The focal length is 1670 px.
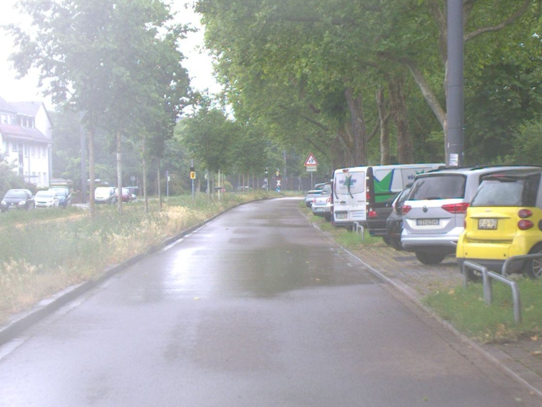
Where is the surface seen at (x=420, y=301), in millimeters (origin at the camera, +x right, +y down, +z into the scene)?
(1805, 1176, 20134)

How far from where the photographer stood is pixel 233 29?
57814 mm

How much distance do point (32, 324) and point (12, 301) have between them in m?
0.57

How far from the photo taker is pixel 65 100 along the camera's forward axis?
110ft

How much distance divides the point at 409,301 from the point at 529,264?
2126mm

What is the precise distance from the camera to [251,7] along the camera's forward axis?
155 ft

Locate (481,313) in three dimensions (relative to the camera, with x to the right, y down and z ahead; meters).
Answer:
(2.06, 1.06, 16.33)

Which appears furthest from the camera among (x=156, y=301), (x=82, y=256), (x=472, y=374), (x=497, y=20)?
(x=497, y=20)

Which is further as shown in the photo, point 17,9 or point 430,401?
point 17,9

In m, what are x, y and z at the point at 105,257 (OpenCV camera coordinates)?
(-2.69, 0.86, 27.04)

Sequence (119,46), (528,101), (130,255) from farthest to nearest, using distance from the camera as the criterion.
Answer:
(528,101) → (119,46) → (130,255)

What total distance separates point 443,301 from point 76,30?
16.5 metres

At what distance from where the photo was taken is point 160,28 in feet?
133

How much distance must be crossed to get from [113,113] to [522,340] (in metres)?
19.9

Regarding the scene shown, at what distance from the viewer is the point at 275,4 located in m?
47.7

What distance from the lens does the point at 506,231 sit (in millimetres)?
21965

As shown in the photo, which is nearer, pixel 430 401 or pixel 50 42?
pixel 430 401

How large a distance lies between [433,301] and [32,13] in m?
16.8

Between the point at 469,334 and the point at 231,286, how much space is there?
26.2 ft

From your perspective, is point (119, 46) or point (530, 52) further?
point (530, 52)

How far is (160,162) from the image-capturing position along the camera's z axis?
47691 millimetres

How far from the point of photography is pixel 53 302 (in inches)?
751

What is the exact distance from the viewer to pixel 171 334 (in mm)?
16271
